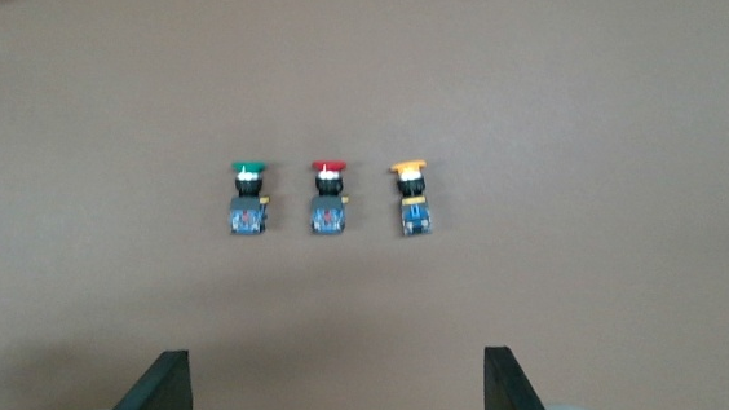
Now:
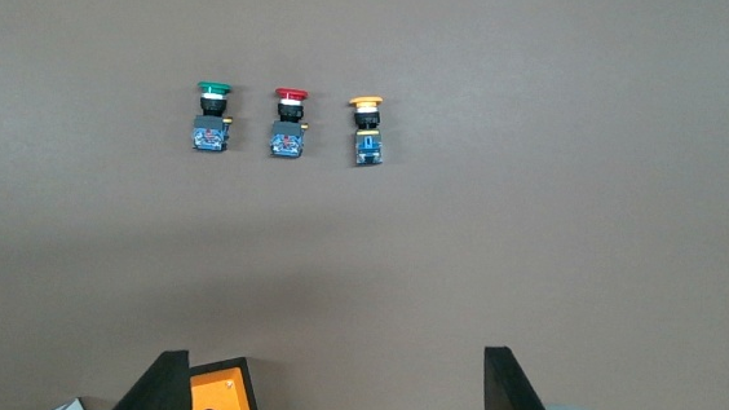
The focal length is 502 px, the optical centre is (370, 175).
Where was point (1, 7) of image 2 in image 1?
[38, 107]
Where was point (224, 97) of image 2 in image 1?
[259, 176]
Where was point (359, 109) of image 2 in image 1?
[402, 175]
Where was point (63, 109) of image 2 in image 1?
[99, 202]
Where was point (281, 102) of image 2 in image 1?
[318, 176]
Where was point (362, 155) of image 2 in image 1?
[410, 225]
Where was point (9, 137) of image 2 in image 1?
[48, 236]
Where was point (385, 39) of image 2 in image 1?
[422, 99]
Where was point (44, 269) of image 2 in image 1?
[86, 372]
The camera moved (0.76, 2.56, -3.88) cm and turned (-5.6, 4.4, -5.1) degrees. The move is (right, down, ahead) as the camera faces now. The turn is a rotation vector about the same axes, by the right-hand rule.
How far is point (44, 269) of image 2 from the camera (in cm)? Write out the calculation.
In image 1: (86, 372)
Lens distortion: small
Without the rotation = (86, 372) rotated by (5.6, -4.4, 5.1) degrees = (28, 298)
Disparity in y = 298 - 269 = 29 px
Pixels from centre = 298 - 175 = 123 px
Depth = (focal length · move down - pixels from centre · move ahead) / disparity = (502 · 2.56 - 123 · (-3.88)) / 29 = (1285.12 - (-477.24)) / 29 = 1762.36 / 29 = 60.8 cm
